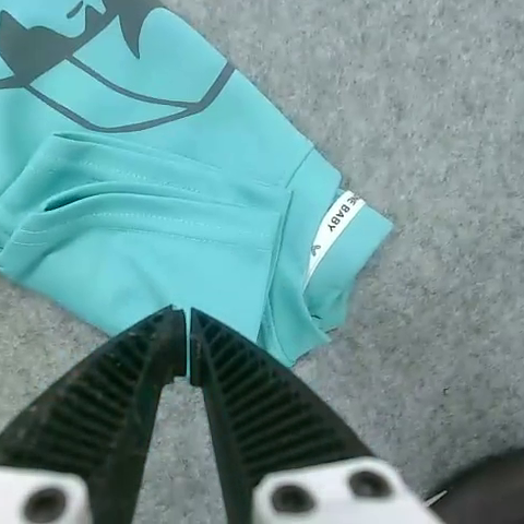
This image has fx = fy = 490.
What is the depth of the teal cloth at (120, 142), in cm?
21.9
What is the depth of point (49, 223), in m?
0.21
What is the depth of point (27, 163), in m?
0.22
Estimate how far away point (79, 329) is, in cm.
23.5
